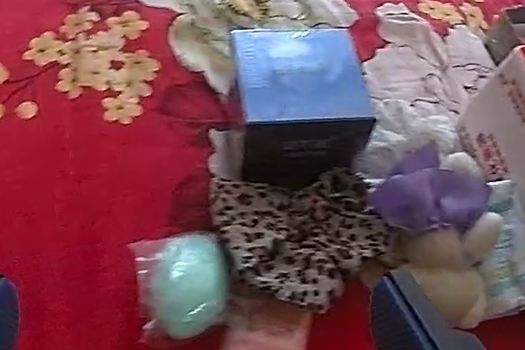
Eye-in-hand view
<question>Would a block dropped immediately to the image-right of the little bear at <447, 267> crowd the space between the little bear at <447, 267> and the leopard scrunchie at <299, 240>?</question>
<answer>no</answer>
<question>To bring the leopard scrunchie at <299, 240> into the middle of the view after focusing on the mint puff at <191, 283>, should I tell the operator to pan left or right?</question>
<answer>right</answer>
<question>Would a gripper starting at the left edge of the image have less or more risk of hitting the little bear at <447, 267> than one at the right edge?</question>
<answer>less</answer>
